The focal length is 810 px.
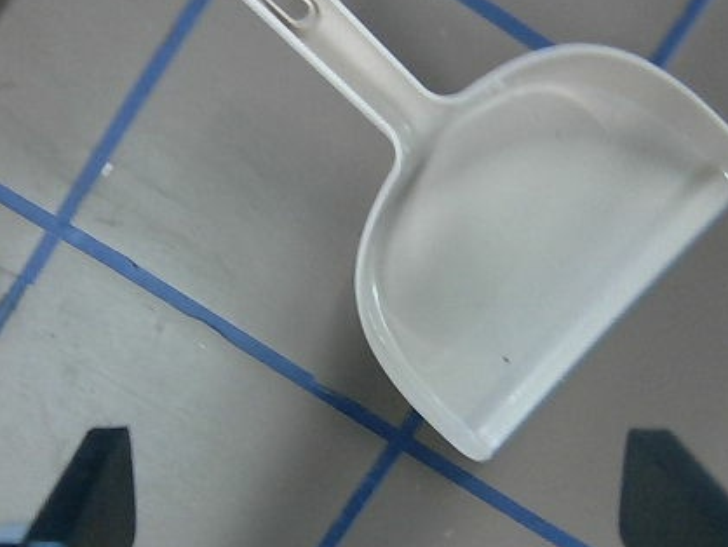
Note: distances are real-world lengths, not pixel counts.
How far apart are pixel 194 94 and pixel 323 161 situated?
0.084 m

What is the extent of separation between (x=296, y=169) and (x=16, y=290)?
0.582 ft

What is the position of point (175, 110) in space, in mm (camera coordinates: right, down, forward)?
(-110, -95, 462)

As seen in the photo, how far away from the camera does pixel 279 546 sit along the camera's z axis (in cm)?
47.2

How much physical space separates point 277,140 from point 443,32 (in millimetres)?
116

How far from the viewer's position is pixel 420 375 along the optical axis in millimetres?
476

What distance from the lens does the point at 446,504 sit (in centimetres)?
47.9

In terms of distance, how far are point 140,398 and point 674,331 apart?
316 mm

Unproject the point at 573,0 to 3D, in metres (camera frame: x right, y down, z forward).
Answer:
(0.123, -0.160, 0.480)

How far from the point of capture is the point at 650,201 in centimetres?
47.9

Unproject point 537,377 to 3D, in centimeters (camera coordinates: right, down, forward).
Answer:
(9.9, 6.0, 47.2)

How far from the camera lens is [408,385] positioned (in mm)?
476

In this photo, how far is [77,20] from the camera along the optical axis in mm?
455

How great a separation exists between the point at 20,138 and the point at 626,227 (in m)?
0.355

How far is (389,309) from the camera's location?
47.2 centimetres

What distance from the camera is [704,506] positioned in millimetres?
118

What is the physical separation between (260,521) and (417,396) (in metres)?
0.118

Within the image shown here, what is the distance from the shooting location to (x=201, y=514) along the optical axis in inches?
18.48
